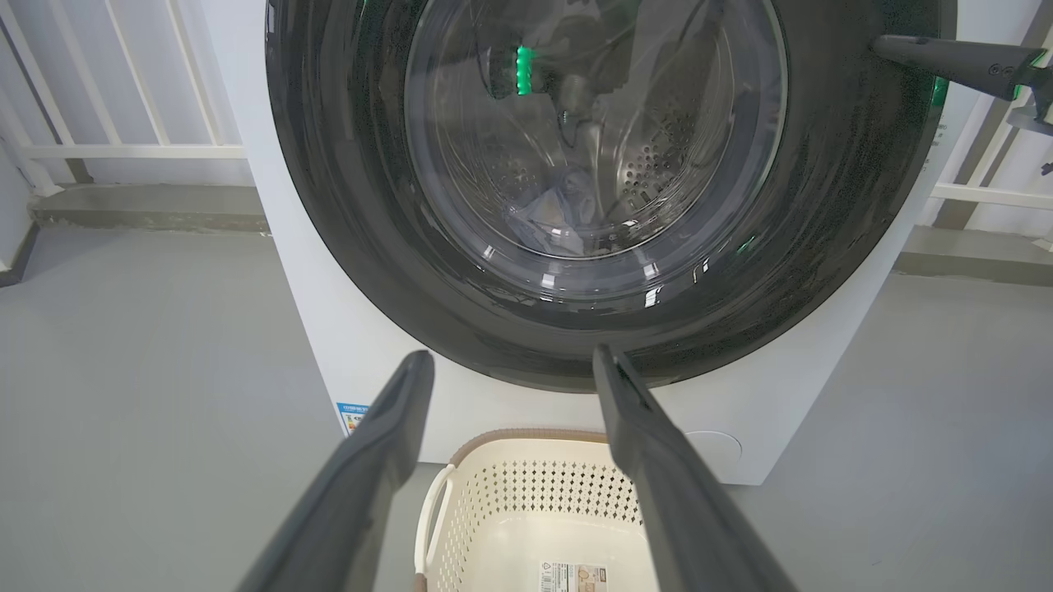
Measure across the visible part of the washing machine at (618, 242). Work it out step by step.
Actual size ≈ 55.9 cm
Opposite edges: (275, 242), (903, 242)
Apparent size = 903 - 275 = 628 px
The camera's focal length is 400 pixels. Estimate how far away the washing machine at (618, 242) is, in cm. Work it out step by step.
Distance from the camera = focal length × actual size / apparent size = 400 × 55.9 / 628 = 35.6 cm
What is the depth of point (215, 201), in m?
1.090
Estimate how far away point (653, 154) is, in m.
0.324
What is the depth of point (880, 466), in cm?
55.4
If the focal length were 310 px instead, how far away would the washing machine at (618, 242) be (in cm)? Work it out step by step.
Distance from the camera = focal length × actual size / apparent size = 310 × 55.9 / 628 = 27.6 cm
